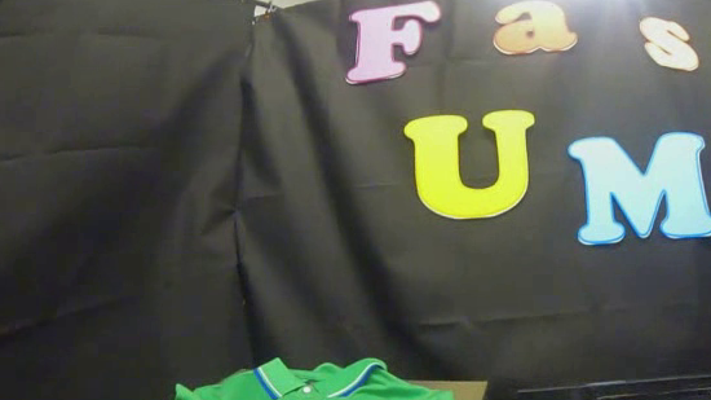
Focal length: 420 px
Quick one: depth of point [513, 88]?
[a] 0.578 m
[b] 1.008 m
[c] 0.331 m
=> [b]
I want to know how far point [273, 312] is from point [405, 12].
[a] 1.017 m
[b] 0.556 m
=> [a]
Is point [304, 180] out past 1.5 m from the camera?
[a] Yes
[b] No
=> [b]
